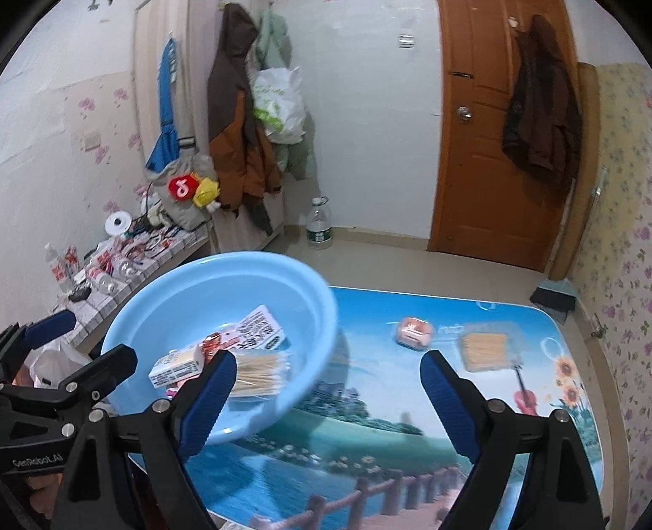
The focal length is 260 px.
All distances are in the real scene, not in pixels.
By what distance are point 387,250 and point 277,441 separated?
1.413 m

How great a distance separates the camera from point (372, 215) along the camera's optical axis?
1.522m

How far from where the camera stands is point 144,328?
0.239 m

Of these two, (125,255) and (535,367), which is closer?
(535,367)

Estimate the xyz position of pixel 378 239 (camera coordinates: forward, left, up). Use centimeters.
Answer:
(157.4, -32.2, 15.9)

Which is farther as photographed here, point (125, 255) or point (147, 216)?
point (147, 216)

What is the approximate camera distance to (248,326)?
306mm

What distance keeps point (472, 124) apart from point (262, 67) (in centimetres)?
109.4

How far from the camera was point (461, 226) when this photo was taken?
53.24 inches

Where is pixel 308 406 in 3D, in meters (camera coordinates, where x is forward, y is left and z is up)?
(0.227, 0.017, -0.140)

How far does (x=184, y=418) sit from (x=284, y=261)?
238 millimetres

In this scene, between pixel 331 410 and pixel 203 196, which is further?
pixel 203 196

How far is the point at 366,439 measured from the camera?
193 mm

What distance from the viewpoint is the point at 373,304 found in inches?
14.13

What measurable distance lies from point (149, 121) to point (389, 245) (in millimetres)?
1496

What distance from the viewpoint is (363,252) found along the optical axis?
1.523 meters

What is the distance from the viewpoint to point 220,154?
866 millimetres
